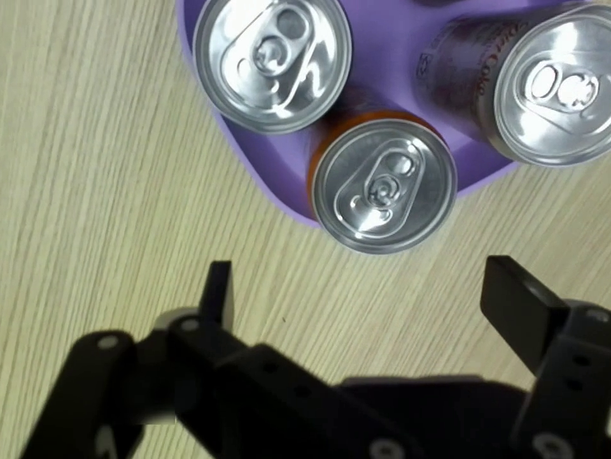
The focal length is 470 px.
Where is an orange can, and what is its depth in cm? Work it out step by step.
Pixel: (381, 182)
Edge pixels: (342, 242), (413, 115)
Apparent size = √((413 − 342)² + (242 − 115)²) = 145 px
True size ≈ 5.2 cm
Distance = focal length × true size ÷ apparent size = 470 × 5.2 ÷ 145 = 16.9 cm
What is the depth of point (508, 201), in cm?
28.8
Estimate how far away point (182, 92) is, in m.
0.270
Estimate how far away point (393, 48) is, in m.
0.257
